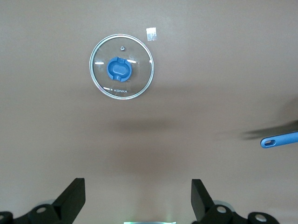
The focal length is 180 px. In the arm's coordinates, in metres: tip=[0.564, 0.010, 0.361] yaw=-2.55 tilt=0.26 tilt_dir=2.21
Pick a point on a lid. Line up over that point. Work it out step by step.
Lid: at (122, 66)
Spot straight below the gripper: (144, 92)
Gap right in the picture ≈ -0.053 m
Gap up in the picture ≈ 0.074 m
Picture right, in the arm's axes = (cos(yaw), sin(yaw)) = (cos(-2.55), sin(-2.55)) = (-0.830, -0.558)
Picture up, in the arm's axes = (-sin(yaw), cos(yaw)) = (0.558, -0.830)
Move = gap right × picture right + gap up × picture up = -0.053 × (-0.830, -0.558) + 0.074 × (0.558, -0.830) = (0.085, -0.032) m
Target = tip + move = (0.564, 0.010) + (0.085, -0.032) = (0.649, -0.022) m
Length of the move = √(0.085² + (-0.032)²) = 0.091 m
Lined up already (within 0.02 m)? 0.091 ≥ 0.02, so no
